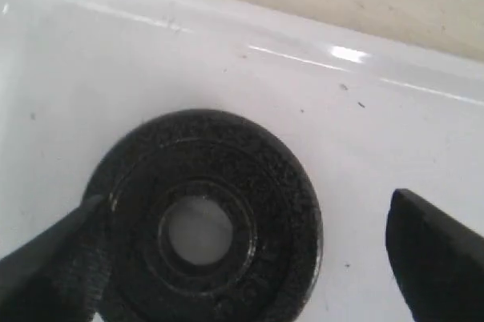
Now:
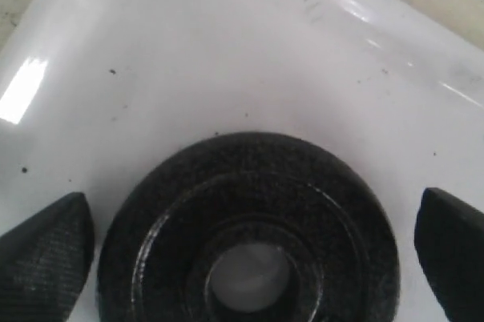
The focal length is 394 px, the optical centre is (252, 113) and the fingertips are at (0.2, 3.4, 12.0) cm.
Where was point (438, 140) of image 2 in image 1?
[304, 100]
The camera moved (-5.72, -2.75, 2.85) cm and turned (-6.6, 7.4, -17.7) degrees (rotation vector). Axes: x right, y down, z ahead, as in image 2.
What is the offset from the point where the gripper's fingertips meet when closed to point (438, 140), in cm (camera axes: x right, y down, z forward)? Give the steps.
Same point in image 1: (304, 100)
Lens distortion: small
With the camera's turn undone = (304, 100) rotated by (6.6, -7.4, 17.7) degrees = (262, 64)
Shift in x = 262 - 438 = -176 px
Pixels from centre = 262 - 252 = 10 px
Depth = (focal length * move right - pixels from centre * move ahead) / shift = (394 * (-5.72) - 10 * 2.85) / (-176) = (-2253.68 - 28.5) / (-176) = -2282.18 / (-176) = 13.0 cm
Right of the camera = (x - centre x) * depth / focal length = (438 - 252) * 13.0 / 394 = 6.1 cm
Down from the camera = (y - centre y) * depth / focal length = (140 - 113) * 13.0 / 394 = 0.9 cm
Offset = (right, down, depth) - fingertips = (6.1, 0.9, 13.0) - (0.2, 3.4, 12.0) = (5.9, -2.5, 1.0) cm
If I closed now, would that point be between the fingertips? no
